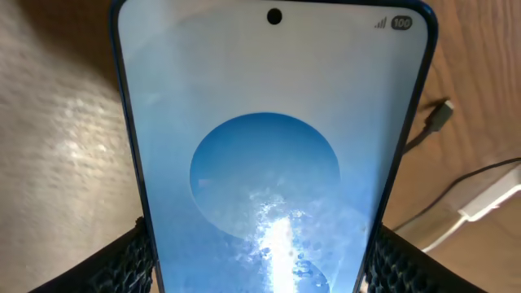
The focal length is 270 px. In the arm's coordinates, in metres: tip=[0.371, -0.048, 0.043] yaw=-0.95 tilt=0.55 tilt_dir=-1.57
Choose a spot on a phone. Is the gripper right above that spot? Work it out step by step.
Phone: at (272, 85)
Where the gripper would land: (260, 240)
Error right in the image ~ 0.009 m
Error up in the image ~ 0.055 m
Image right, in the arm's axes = (cos(yaw), sin(yaw)) = (cos(-0.95), sin(-0.95)) = (0.582, -0.813)
Image up, in the arm's axes = (-sin(yaw), cos(yaw)) = (0.813, 0.582)
Move = error right * image right + error up * image up = 0.009 * (0.582, -0.813) + 0.055 * (0.813, 0.582) = (0.050, 0.025) m
Goal = tip + move = (0.371, -0.048) + (0.050, 0.025) = (0.421, -0.023) m
Length of the move = sqrt(0.050**2 + 0.025**2) = 0.056 m
Lined up (within 0.02 m)? 0.056 >= 0.02, so no
